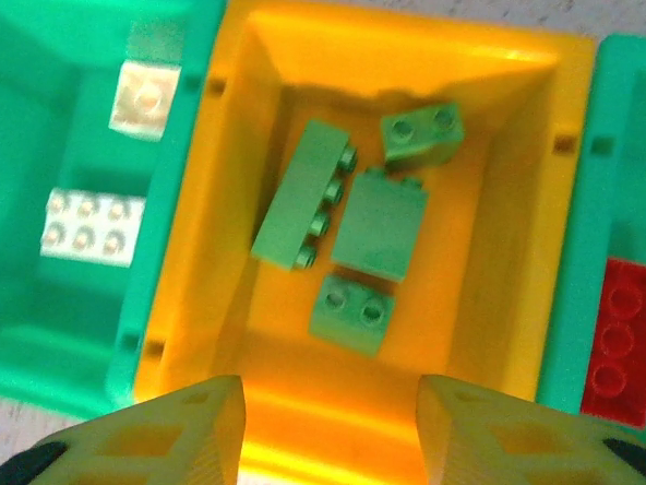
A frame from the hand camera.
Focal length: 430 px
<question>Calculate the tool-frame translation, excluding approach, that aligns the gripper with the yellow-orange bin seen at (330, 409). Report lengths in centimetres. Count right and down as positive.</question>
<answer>(0.1, 8.7)</answer>
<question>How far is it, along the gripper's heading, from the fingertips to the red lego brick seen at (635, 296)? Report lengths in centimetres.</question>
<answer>7.4</answer>
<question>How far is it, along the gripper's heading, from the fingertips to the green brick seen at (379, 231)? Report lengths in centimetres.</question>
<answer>9.0</answer>
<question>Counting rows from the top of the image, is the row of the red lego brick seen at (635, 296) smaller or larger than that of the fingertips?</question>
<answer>smaller</answer>
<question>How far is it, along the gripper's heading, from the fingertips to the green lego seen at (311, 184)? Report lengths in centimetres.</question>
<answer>10.4</answer>
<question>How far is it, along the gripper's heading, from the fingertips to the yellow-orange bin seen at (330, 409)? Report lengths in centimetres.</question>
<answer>7.5</answer>
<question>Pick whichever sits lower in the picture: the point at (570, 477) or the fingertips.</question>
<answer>the point at (570, 477)</answer>
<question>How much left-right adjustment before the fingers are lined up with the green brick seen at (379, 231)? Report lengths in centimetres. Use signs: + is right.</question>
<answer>2.1</answer>
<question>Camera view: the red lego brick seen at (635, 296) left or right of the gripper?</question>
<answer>right</answer>
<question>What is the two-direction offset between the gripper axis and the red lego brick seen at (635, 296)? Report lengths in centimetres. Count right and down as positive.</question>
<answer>(12.3, 2.4)</answer>
